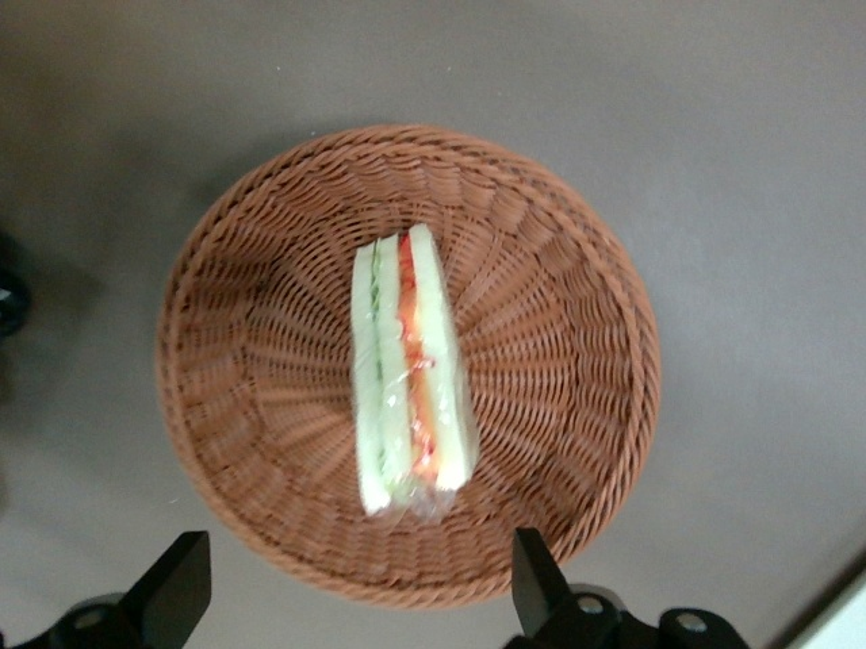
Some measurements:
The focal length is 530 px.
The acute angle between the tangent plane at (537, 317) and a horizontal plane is 7°.
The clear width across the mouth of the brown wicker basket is 27 centimeters.
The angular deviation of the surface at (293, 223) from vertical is 32°.
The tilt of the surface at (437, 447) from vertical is 47°.
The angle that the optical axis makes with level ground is 76°.
